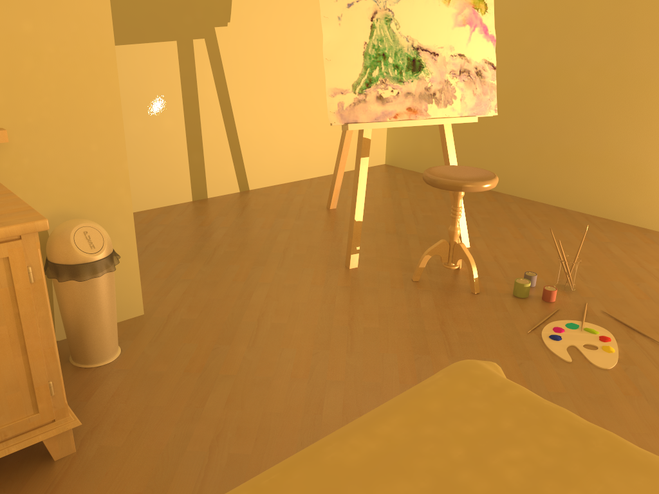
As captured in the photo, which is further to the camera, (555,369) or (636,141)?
(636,141)

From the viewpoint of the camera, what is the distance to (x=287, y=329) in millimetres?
2371

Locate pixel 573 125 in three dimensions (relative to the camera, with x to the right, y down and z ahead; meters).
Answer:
(1.67, -0.83, 3.90)

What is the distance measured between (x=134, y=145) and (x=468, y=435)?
314 centimetres

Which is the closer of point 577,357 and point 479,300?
point 577,357

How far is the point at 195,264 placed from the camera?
2.99 meters

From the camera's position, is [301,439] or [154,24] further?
[154,24]

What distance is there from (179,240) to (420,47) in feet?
5.59

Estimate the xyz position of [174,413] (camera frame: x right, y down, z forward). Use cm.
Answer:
(-50, 54, 184)

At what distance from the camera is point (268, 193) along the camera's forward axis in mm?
4300

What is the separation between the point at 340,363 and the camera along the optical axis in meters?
2.14

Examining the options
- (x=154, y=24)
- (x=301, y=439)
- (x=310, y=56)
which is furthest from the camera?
(x=310, y=56)

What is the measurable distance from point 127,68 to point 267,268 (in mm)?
1612

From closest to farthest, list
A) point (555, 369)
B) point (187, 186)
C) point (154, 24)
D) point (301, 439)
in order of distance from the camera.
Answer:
point (301, 439) < point (555, 369) < point (154, 24) < point (187, 186)

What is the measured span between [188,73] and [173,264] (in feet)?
4.83

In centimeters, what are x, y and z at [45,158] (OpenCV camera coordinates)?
(-101, -31, 203)

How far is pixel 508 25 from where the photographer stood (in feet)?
13.5

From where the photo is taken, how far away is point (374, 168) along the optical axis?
5.14 metres

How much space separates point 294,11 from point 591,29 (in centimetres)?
204

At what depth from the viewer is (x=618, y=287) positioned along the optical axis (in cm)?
284

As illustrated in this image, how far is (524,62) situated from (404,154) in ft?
4.44

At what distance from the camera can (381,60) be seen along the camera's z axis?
282 centimetres

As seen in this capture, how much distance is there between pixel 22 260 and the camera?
141 cm
